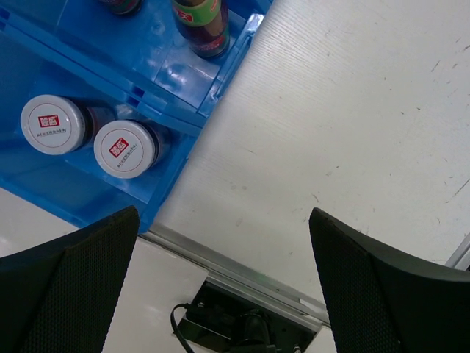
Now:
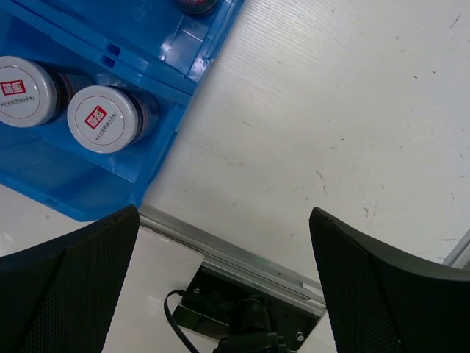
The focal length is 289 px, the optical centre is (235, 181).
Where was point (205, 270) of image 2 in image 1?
[209, 285]
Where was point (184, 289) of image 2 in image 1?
[189, 302]
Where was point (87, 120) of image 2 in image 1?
[110, 150]
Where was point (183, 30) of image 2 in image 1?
[195, 68]
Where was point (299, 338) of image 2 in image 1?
[296, 352]
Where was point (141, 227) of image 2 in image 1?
[151, 243]
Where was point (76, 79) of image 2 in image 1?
[99, 111]
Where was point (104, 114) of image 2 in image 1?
[126, 145]
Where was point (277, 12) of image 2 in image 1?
[279, 55]
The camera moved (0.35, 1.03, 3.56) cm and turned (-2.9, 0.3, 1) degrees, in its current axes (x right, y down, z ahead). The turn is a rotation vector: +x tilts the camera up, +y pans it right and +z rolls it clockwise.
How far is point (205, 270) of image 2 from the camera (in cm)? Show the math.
In image 1: (209, 285)
Lens distortion: small
Corrected for the turn = (209, 285) rotated by (2.9, -0.3, -1) degrees = (210, 269)
Disparity in x = 210 - 205 = 5 px, too small to triangulate
Estimated depth ≈ 41.3 cm
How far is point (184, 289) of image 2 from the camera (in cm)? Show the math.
In image 1: (189, 302)
Lens distortion: small
Corrected for the turn = (189, 302) rotated by (2.9, -0.3, -1) degrees = (190, 286)
Disparity in x = 190 - 184 = 6 px, too small to triangulate
Estimated depth ≈ 41.8 cm
